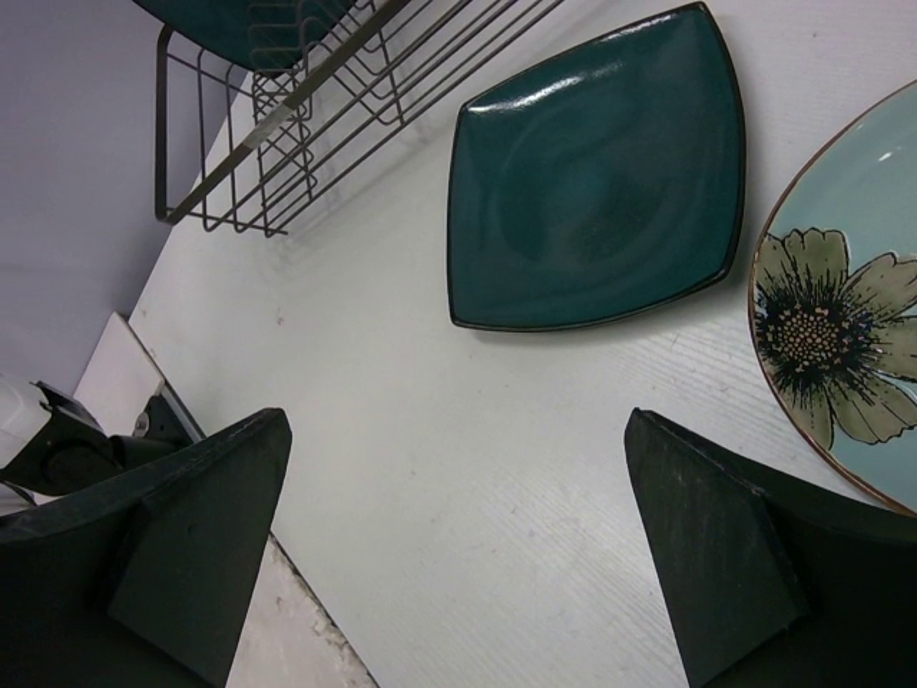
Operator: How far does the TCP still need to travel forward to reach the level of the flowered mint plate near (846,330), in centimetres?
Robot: 8.4 centimetres
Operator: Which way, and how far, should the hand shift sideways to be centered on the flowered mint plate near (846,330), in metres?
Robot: 0.172 metres right
